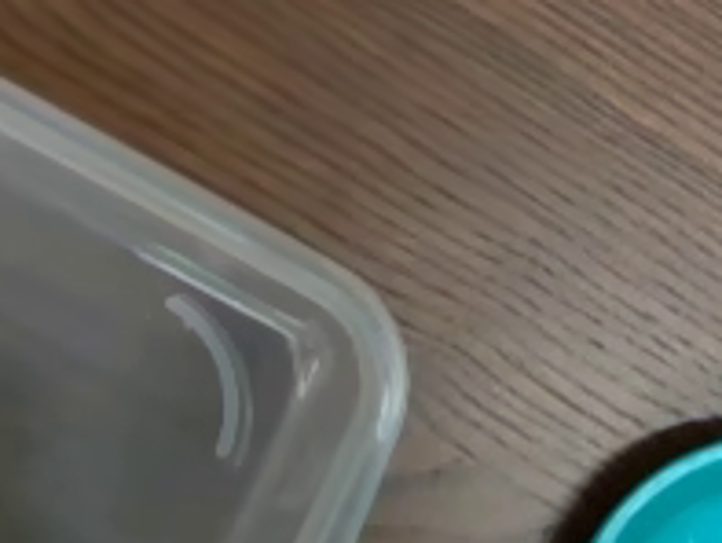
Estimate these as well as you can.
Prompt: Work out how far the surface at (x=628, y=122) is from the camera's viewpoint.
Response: 0.288 meters.

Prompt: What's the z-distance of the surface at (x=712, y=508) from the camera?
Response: 0.281 meters.

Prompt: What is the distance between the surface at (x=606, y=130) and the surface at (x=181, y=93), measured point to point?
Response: 0.100 meters.

